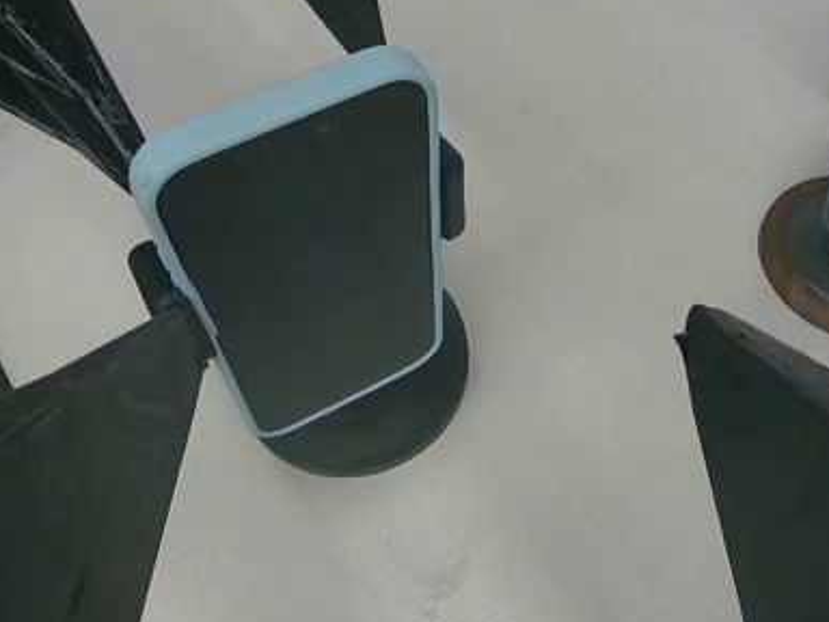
- Suppose the image is cut in two down the middle and only the right piece is saved. Is the part of the light blue case at <238, 122> in the saved piece?
= no
- Hooking the phone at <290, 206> and towing it leftward across the picture would take it which way, away from the centre or toward the centre?
= away from the centre
